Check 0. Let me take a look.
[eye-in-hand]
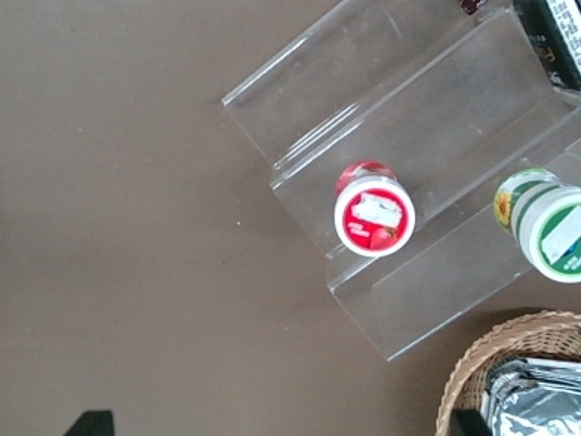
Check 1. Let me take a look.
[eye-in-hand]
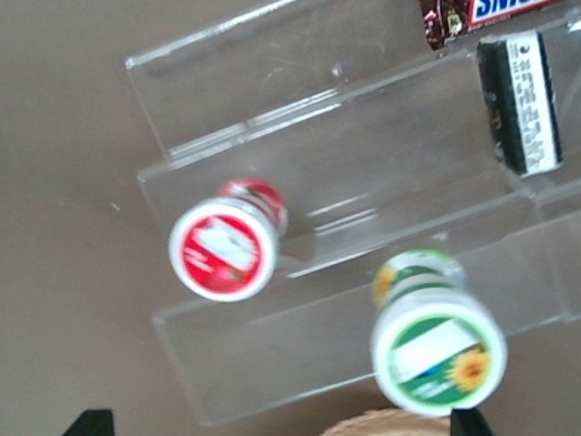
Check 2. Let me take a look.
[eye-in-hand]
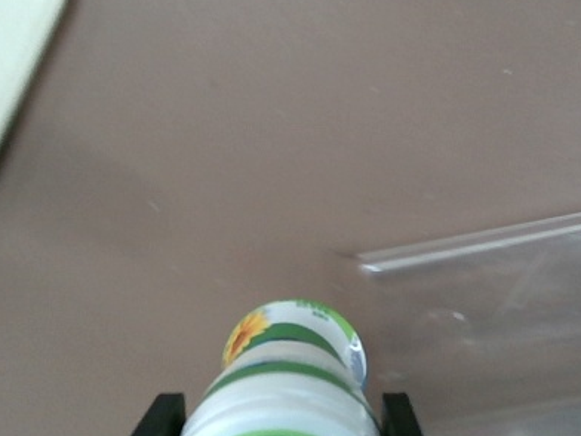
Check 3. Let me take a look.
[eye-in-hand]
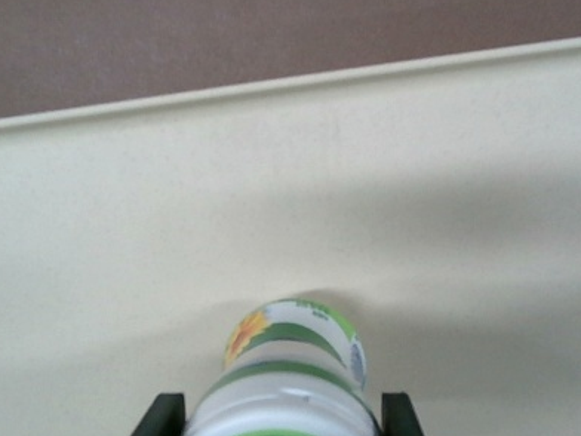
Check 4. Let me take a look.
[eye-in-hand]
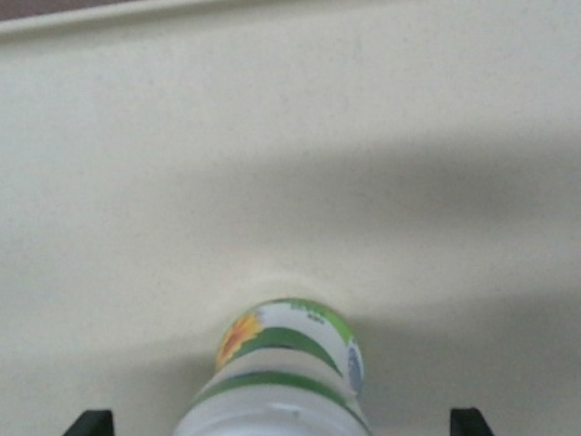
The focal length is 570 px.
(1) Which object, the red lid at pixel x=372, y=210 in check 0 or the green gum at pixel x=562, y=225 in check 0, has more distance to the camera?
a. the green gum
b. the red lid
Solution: b
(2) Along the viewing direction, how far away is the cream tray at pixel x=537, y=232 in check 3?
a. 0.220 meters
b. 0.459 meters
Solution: a
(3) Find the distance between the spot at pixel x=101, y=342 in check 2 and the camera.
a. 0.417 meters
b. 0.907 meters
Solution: a
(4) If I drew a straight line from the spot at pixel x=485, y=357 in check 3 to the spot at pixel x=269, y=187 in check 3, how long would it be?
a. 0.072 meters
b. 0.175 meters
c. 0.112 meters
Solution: c
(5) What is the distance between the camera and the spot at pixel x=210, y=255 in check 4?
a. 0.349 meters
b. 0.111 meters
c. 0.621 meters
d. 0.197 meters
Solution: d
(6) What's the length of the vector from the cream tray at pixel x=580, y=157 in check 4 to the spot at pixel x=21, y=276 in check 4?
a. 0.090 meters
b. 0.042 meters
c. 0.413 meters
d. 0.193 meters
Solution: d
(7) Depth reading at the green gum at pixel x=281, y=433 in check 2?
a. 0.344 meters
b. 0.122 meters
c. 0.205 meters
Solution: b
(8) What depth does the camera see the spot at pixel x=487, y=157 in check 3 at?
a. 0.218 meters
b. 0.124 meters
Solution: a
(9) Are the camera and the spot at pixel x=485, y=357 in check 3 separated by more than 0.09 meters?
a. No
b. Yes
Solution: b
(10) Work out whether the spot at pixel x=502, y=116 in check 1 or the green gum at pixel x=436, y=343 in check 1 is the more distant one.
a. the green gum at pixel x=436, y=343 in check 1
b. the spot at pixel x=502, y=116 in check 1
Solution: b
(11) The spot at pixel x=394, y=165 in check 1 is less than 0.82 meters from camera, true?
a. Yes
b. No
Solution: a
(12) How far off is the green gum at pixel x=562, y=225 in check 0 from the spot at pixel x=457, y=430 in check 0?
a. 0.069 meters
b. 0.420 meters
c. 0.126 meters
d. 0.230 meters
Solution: d
